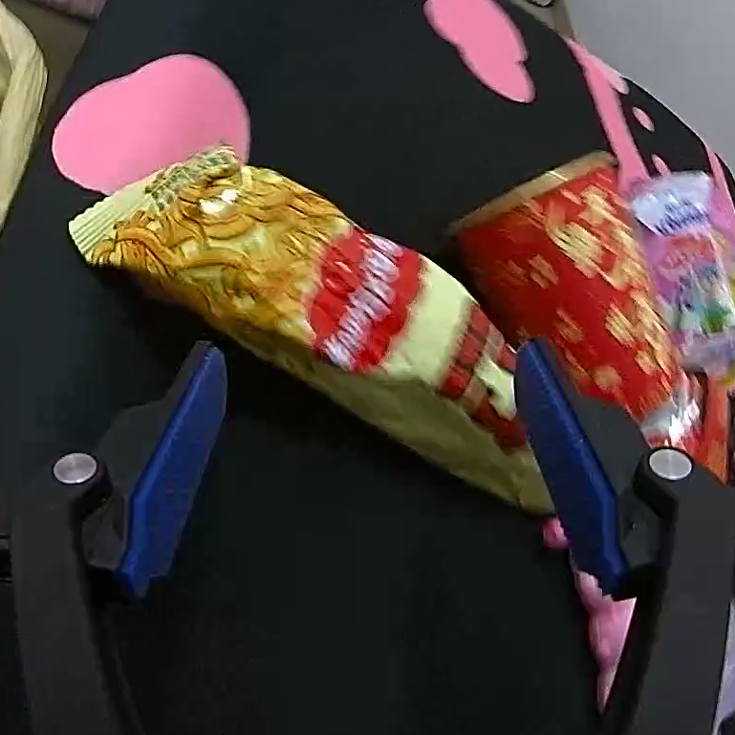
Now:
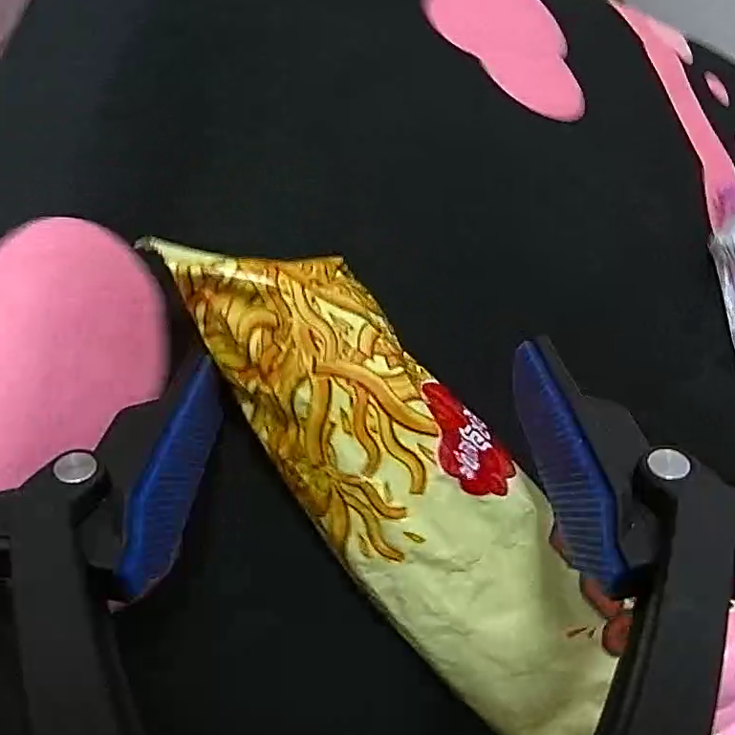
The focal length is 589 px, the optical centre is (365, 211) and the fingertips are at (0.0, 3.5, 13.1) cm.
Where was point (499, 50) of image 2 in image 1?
[476, 47]
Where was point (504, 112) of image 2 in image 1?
[473, 88]
